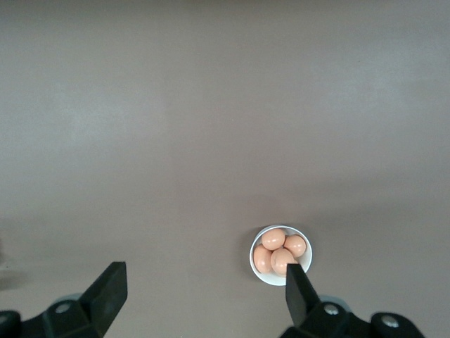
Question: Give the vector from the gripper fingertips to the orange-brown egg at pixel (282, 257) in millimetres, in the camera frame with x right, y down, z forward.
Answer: (109, 94, 316)

